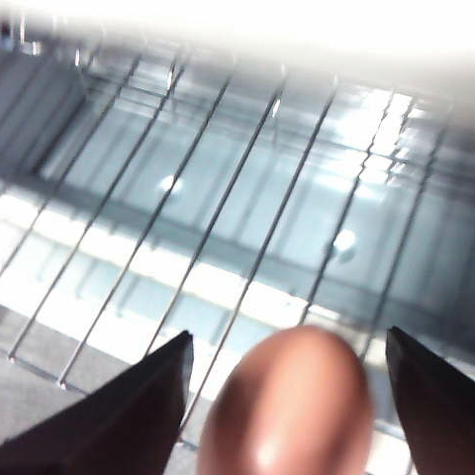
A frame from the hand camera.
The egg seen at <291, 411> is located 0.018 meters from the end effector's fingertips.
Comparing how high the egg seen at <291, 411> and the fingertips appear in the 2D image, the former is lower.
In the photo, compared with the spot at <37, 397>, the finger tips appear higher.
